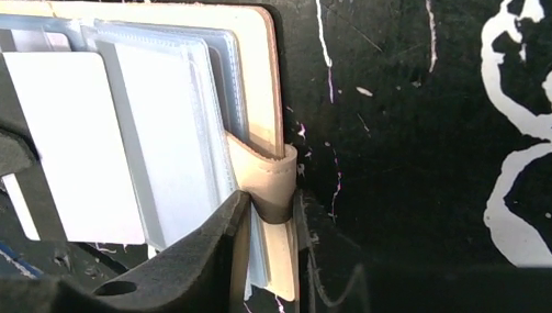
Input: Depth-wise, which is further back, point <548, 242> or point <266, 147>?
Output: point <266, 147>
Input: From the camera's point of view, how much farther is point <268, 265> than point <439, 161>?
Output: 54mm
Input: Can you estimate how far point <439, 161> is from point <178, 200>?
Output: 101mm
